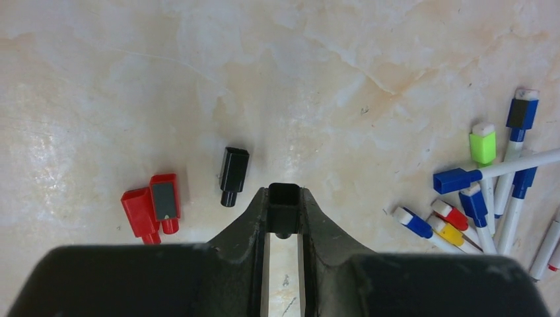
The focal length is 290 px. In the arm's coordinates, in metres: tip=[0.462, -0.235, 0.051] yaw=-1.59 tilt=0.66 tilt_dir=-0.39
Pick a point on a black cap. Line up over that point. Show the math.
Black cap: pixel (285, 197)
Where the gripper would land: (270, 176)
Offset right in the image ≈ -0.003 m
Offset up in the image ≈ 0.004 m
Image right, in the arm's axes = (cos(yaw), sin(yaw)) = (cos(-1.59), sin(-1.59)) = (-0.019, -1.000)
Image up, in the arm's axes = (-sin(yaw), cos(yaw)) = (1.000, -0.019)
Move = offset right × image right + offset up × image up = -0.003 × (-0.019, -1.000) + 0.004 × (1.000, -0.019) = (0.004, 0.003) m
Target = tip + move = (0.462, -0.235) + (0.004, 0.003) = (0.466, -0.232) m
Distance to move = √(0.004² + 0.003²) = 0.005 m
Lined up already (within 0.02 m)? 0.005 < 0.02, so yes
